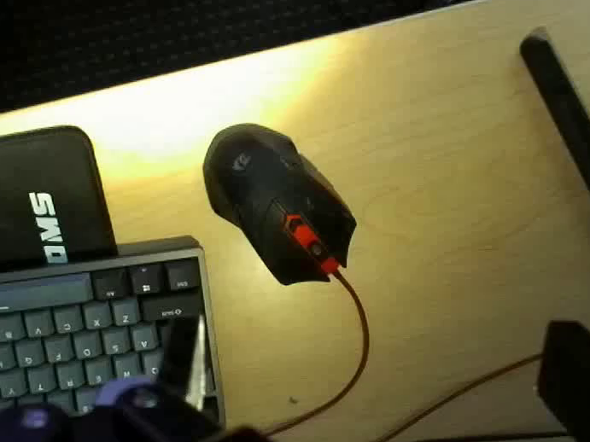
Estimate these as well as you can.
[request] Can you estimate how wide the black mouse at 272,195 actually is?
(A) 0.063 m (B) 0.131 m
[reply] A
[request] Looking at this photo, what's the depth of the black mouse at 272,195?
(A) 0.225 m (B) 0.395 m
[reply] B
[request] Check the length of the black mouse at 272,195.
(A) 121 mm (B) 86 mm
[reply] A
